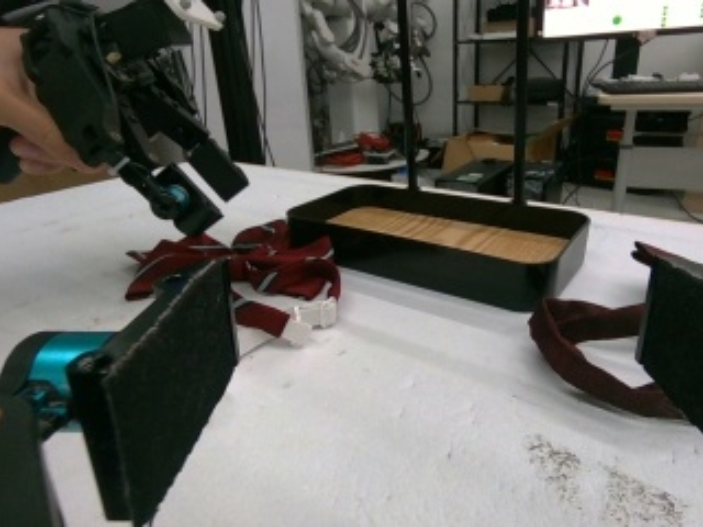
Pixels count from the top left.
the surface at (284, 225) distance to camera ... 15.6 in
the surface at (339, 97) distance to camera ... 121.7 in
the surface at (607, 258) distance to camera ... 12.3 in
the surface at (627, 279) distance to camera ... 11.1 in
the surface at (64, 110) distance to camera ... 9.9 in
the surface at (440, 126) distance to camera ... 133.6 in
